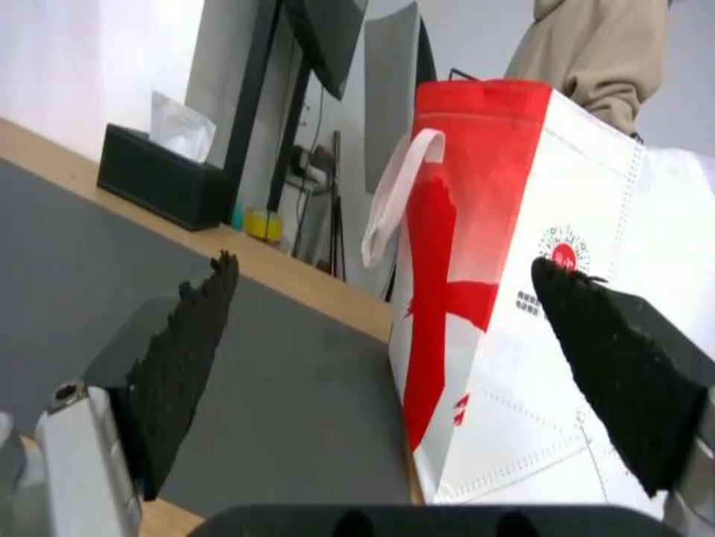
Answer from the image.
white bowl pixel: Not in the image
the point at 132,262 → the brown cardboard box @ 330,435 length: Not in this picture
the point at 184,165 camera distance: 69.3 cm
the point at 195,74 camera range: 85.9 cm
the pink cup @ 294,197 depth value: No pink cup in this image
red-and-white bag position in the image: 521,300
